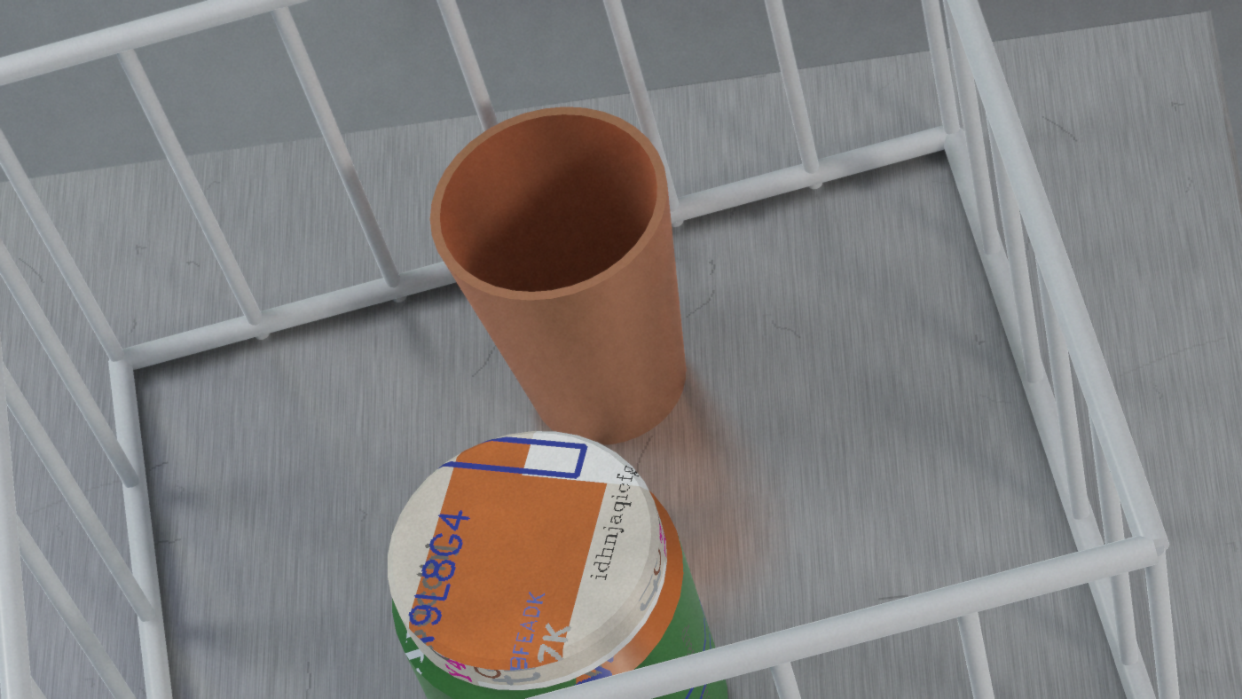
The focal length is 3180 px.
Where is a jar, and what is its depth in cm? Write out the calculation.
Position in the image: (540, 573)
Opposite edges: (392, 599), (673, 524)
Span in pixels = sqrt((673 - 392)**2 + (599 - 524)**2) = 291 px
Physical span ~ 8.0 cm
Depth = focal length * physical span / span in pixels = 3180 * 8.0 / 291 = 87.4 cm
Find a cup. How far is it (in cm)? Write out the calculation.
Position in the image: (565, 231)
Opposite edges: (461, 288), (675, 266)
Span in pixels = sqrt((675 - 461)**2 + (288 - 266)**2) = 215 px
Physical span ~ 6.6 cm
Depth = focal length * physical span / span in pixels = 3180 * 6.6 / 215 = 97.6 cm
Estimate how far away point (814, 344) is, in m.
1.003
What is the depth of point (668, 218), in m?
0.935
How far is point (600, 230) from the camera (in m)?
0.990
